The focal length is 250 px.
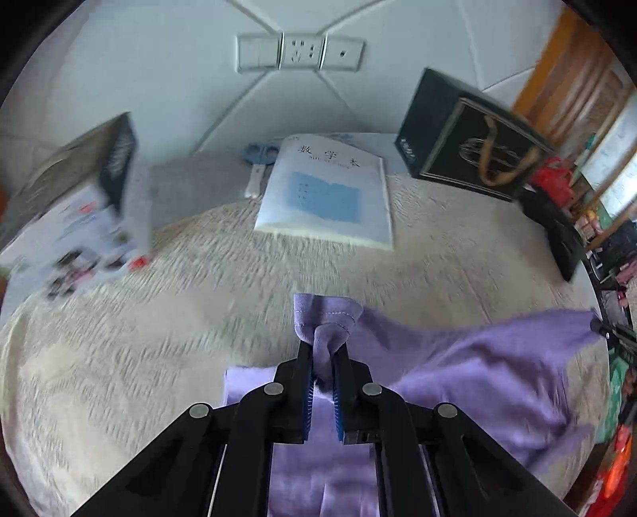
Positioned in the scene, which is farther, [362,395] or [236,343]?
[236,343]

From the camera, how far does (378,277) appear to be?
0.29 m

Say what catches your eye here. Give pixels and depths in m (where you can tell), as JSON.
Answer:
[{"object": "white-and-blue exercise book", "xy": [327, 195], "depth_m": 0.317}, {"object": "purple garment", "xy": [470, 370]}]

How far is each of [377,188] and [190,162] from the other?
308 millimetres

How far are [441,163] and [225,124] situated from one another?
418 millimetres

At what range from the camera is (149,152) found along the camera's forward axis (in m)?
0.37

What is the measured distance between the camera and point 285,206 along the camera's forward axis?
0.30m

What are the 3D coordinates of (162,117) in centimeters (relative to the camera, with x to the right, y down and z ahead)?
(-30.8, -30.3, 32.0)

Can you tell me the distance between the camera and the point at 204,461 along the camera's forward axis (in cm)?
4.8

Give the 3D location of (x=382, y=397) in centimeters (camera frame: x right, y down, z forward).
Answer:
(2.0, 4.0, 7.2)

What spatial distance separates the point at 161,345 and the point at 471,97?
50.7cm

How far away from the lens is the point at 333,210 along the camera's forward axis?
0.31 metres

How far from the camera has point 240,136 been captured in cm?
44.5

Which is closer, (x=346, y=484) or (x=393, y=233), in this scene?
(x=346, y=484)

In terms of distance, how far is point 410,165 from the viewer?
38.7 cm

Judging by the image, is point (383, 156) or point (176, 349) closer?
point (176, 349)

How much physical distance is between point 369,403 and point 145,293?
277mm

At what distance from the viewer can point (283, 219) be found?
289 mm
